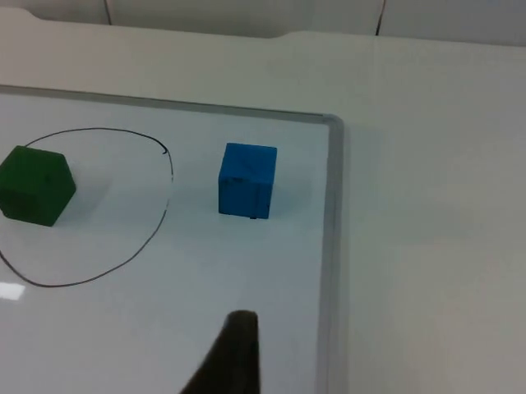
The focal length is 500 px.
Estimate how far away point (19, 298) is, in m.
0.425
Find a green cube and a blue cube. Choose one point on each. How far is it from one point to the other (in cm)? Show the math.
Green cube: pixel (35, 185), depth ≈ 44.1 cm
Blue cube: pixel (247, 180), depth ≈ 45.1 cm
Difference in the image plane ≈ 18.5 cm
Depth difference = 45.1 - 44.1 = 1.0 cm
Straight-line distance = sqrt(difference in the image plane^2 + depth difference^2) = sqrt(18.5^2 + 1.0^2) = 18.5 cm
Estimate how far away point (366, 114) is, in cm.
60.7
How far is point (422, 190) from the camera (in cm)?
52.6
